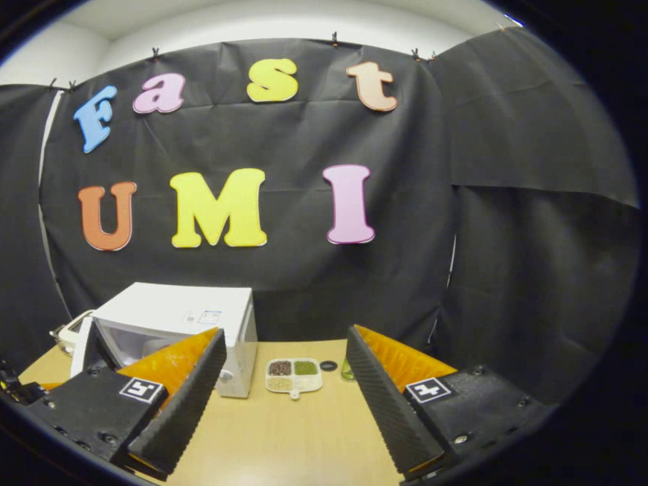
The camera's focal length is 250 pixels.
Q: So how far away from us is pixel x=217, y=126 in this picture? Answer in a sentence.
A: In this image, the depth of pixel x=217, y=126 is roughly 708 mm.
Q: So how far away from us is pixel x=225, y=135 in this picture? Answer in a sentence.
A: In this image, the depth of pixel x=225, y=135 is roughly 722 mm.
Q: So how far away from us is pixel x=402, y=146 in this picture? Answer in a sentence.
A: In this image, the depth of pixel x=402, y=146 is roughly 797 mm.
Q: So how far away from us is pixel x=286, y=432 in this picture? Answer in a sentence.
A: In this image, the depth of pixel x=286, y=432 is roughly 394 mm.
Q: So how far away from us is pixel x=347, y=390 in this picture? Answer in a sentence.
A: In this image, the depth of pixel x=347, y=390 is roughly 584 mm.
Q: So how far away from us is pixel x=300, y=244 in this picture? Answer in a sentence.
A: In this image, the depth of pixel x=300, y=244 is roughly 841 mm.
